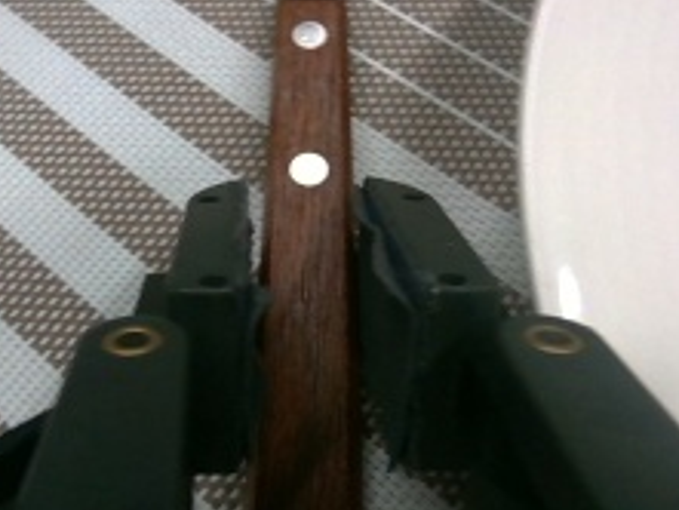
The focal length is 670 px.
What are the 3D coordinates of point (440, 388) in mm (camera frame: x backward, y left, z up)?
(-79, -11, -15)

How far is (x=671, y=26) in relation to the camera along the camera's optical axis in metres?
0.096

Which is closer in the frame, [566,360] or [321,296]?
[566,360]

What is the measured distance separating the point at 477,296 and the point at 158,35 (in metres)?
0.089

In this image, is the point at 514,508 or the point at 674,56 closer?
the point at 514,508

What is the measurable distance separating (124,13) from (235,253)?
75 mm

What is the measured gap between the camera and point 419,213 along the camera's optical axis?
9.3cm

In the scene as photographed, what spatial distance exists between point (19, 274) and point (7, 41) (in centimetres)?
5.2

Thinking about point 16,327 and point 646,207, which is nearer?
point 646,207

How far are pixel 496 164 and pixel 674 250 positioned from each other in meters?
0.042

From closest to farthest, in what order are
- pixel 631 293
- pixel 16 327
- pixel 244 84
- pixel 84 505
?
pixel 84 505, pixel 631 293, pixel 16 327, pixel 244 84

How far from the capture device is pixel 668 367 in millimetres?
77

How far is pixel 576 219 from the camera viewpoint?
0.080 m

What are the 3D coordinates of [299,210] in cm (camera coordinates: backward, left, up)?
(-10.0, 0.6, 0.7)

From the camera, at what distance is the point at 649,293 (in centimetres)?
8.0

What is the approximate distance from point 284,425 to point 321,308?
0.056 ft

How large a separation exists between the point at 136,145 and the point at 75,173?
12mm

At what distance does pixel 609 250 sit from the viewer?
0.080 m

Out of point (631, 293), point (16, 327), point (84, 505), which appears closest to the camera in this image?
point (84, 505)

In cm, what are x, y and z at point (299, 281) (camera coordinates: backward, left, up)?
(-9.6, 0.6, -0.4)

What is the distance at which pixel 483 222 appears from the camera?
0.116 meters

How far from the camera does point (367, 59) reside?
0.129 metres

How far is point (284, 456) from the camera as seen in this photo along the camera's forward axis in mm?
86
